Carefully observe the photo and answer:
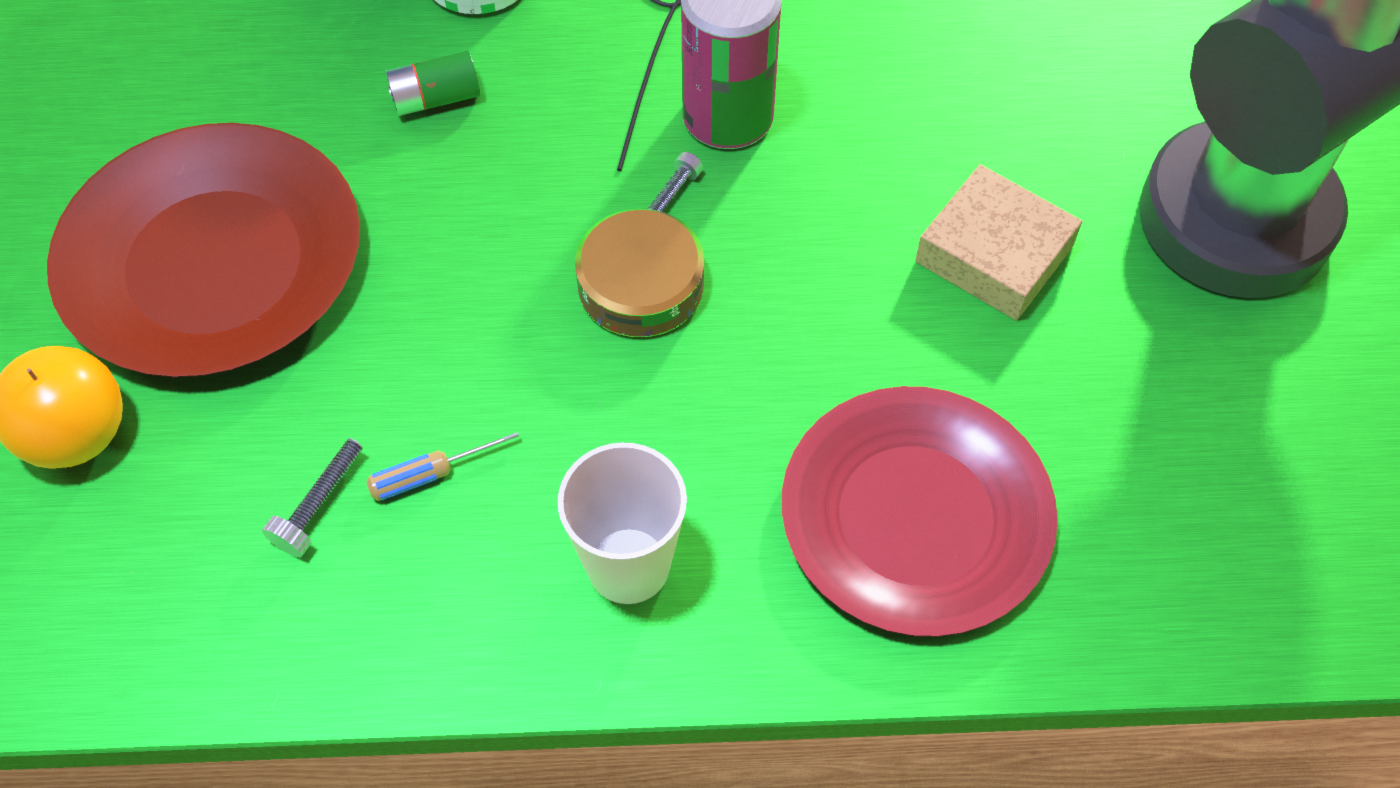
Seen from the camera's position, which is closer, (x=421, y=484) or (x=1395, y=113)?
(x=421, y=484)

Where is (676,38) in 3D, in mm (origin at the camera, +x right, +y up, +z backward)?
(-18, 266, -1135)

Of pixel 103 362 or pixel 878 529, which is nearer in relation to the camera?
pixel 878 529

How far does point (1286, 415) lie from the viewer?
97.6 centimetres

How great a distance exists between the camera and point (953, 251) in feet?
3.287

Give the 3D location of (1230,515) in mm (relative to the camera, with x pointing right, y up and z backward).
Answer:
(329, -75, -941)

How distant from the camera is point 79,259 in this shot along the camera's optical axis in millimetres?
1015

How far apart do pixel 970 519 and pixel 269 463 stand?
1.446ft

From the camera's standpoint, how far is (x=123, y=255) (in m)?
1.030

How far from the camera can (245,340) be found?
0.990 m

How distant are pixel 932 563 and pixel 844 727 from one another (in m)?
0.114

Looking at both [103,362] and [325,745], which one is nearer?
[325,745]

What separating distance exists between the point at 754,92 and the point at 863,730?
0.431 m

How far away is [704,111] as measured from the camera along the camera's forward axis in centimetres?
105.0

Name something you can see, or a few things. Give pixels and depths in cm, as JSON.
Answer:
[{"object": "screwdriver", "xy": [418, 471], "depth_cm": 93.6}, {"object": "box", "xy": [998, 241], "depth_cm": 100.6}]

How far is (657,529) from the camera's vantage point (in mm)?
916

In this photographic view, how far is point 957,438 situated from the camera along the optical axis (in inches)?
37.68

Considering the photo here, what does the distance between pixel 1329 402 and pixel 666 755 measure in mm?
839
